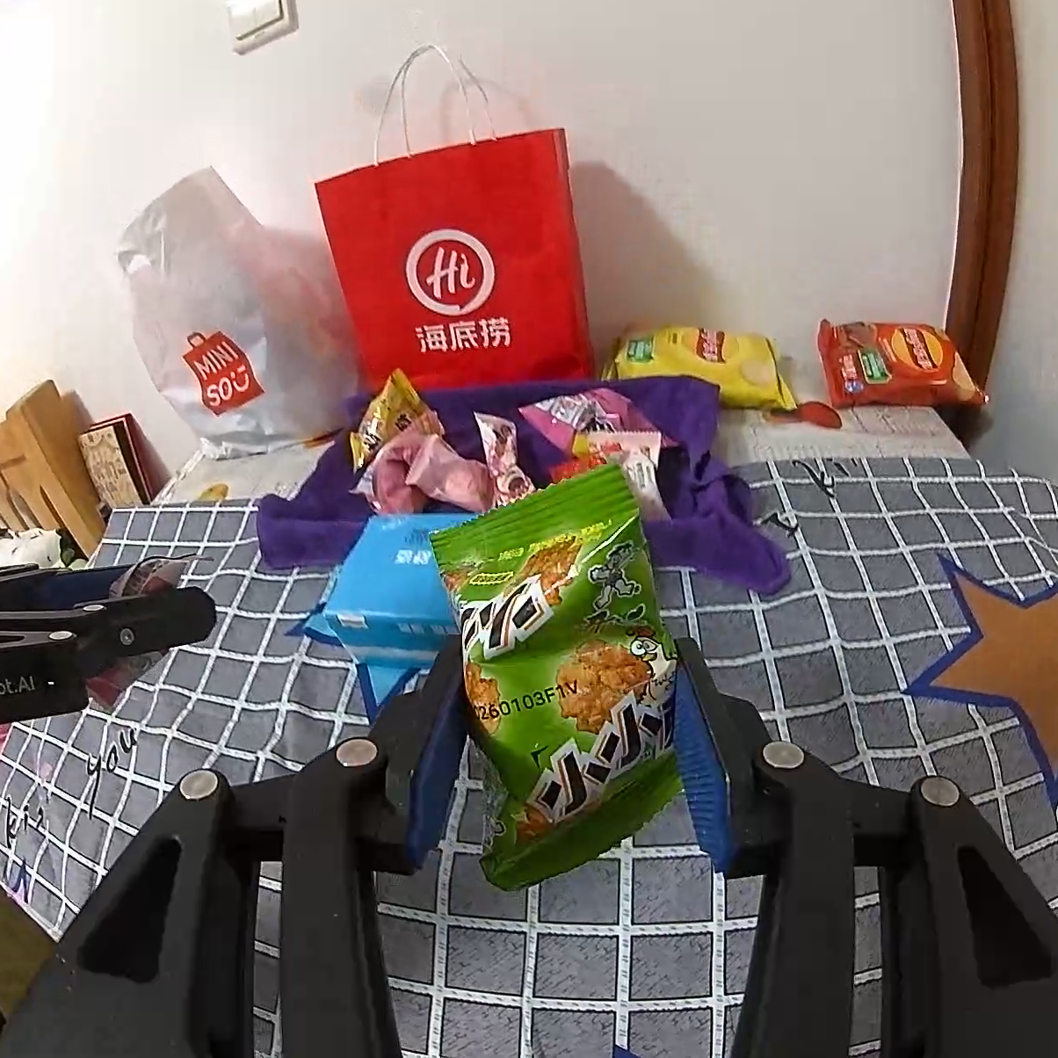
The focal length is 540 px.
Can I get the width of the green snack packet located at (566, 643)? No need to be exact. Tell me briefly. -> About 4 centimetres, judging by the image.
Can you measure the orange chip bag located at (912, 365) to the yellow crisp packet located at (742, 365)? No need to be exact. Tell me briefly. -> roughly 20 centimetres
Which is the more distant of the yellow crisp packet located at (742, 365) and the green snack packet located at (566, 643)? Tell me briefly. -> It would be the yellow crisp packet.
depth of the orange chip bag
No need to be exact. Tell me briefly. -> 49 centimetres or so.
